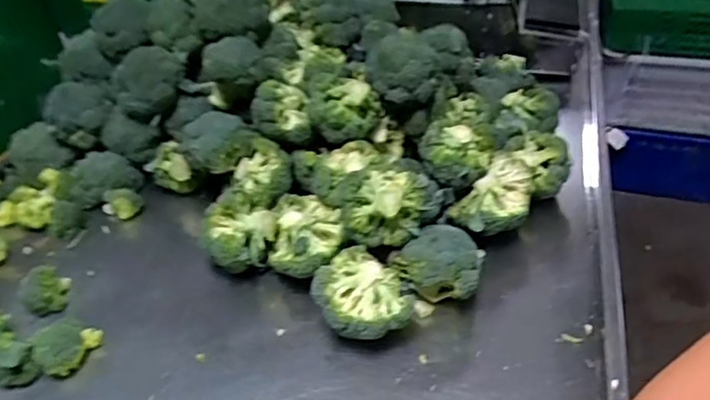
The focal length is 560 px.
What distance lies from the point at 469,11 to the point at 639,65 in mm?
817

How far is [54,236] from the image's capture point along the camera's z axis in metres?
0.904

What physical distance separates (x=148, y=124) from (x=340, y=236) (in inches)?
15.60

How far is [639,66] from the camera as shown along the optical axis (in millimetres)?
1800

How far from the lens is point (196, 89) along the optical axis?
94.5cm

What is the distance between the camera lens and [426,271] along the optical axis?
0.734 m

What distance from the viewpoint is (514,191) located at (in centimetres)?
87.6

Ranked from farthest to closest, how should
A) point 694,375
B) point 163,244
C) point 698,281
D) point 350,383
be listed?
point 698,281 → point 163,244 → point 350,383 → point 694,375

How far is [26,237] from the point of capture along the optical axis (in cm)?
92.5

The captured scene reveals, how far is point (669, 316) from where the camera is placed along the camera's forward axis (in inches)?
65.13

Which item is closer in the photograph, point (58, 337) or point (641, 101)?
point (58, 337)

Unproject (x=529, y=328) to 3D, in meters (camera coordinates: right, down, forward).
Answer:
(0.237, 0.174, 0.761)

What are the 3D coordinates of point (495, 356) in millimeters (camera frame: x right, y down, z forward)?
(182, 203, 726)

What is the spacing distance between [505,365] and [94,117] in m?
0.756

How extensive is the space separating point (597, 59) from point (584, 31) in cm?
9.3

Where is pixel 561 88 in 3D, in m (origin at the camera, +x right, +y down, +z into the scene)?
(0.466, -0.253, 1.262)

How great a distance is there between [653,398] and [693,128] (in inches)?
73.83

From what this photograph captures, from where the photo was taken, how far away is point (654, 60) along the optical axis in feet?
5.862

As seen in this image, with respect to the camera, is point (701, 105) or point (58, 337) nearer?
point (58, 337)

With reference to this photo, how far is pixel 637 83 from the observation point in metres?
1.835

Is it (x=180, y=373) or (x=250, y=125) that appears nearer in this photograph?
(x=180, y=373)

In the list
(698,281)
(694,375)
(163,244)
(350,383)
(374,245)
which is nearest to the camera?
(694,375)

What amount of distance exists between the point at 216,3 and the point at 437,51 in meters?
0.385
